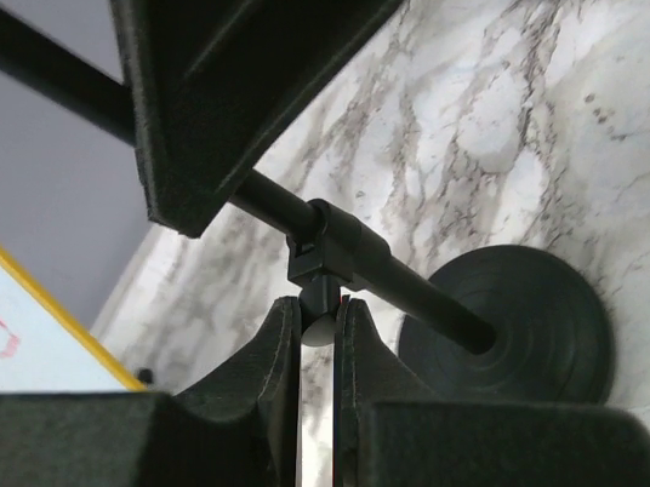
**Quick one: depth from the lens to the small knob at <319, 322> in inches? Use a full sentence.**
The distance between the lens and the small knob at <319, 322> is 5.3 inches.

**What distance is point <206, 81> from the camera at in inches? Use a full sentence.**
In this image, the depth of point <206, 81> is roughly 4.2 inches.

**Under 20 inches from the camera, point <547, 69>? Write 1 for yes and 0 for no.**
1

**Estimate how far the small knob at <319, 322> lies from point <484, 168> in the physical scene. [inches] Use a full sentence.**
The small knob at <319, 322> lies at a distance from point <484, 168> of about 8.2 inches.

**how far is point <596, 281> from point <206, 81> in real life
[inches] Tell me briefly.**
Between point <206, 81> and point <596, 281>, the distance is 8.2 inches.

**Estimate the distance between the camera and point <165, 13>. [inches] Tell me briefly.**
Measured from the camera, point <165, 13> is 3.9 inches away.

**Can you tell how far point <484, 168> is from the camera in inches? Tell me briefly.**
The camera is separated from point <484, 168> by 11.9 inches.

